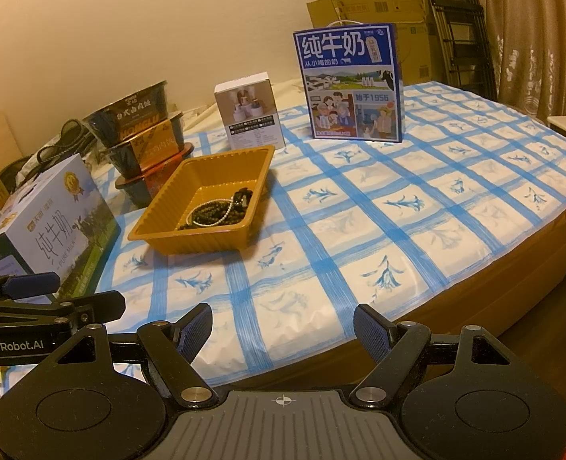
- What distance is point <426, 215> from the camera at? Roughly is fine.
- 16 inches
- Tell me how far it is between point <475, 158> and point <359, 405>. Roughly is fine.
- 25 inches
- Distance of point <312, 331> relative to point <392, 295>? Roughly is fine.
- 4 inches
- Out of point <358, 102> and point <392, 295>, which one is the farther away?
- point <358, 102>
